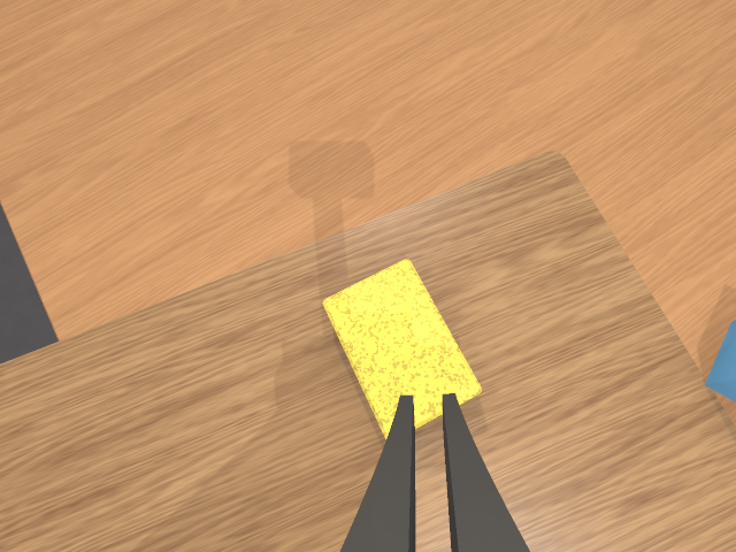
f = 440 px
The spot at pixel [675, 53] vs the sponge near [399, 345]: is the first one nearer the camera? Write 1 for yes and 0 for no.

0

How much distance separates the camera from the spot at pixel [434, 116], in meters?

0.344 meters

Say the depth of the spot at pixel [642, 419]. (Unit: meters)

0.250 meters

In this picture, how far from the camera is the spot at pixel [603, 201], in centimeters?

30.0 centimeters

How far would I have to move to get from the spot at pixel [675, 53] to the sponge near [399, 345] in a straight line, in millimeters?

329 millimeters

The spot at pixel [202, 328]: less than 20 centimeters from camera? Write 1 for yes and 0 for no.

0

